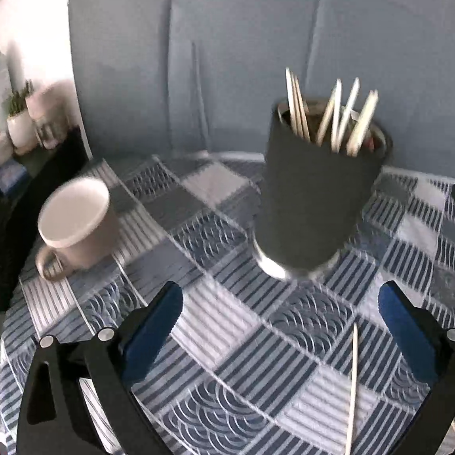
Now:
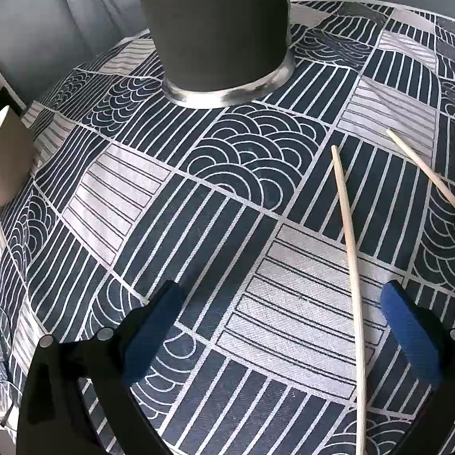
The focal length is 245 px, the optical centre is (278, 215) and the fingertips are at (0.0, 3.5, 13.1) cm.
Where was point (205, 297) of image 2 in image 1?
[275, 397]
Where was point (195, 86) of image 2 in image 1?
[274, 257]
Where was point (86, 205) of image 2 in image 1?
[188, 322]
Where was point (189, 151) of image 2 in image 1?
[272, 310]
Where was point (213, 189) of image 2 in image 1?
[285, 339]
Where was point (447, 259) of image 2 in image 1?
[403, 390]
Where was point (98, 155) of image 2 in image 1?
[196, 282]
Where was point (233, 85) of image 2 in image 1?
[301, 266]
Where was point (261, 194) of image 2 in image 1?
[312, 347]
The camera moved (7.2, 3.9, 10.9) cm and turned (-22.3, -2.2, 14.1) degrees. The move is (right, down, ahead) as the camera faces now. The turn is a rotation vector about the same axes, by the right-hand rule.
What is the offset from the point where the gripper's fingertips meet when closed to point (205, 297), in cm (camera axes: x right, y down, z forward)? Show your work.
Match in image 1: (275, 397)
Lens distortion: too large to triangulate
Depth: about 11.4 cm
Right of the camera: about -3.7 cm
Down from the camera: about 4.1 cm
Offset = (right, down, depth) - fingertips = (-3.7, 4.1, 11.4) - (0.0, 3.5, 13.1) = (-3.7, 0.6, -1.7) cm
Between the fingers? maybe
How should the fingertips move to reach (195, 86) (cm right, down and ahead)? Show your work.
Match in image 1: (274, 257)
Lens distortion: too large to triangulate
Depth: about 15.4 cm
Right of the camera: about -6.1 cm
Down from the camera: about -9.5 cm
Offset = (right, down, depth) - fingertips = (-6.1, -9.5, 15.4) - (0.0, 3.5, 13.1) = (-6.1, -13.0, 2.3) cm
Between the fingers? no
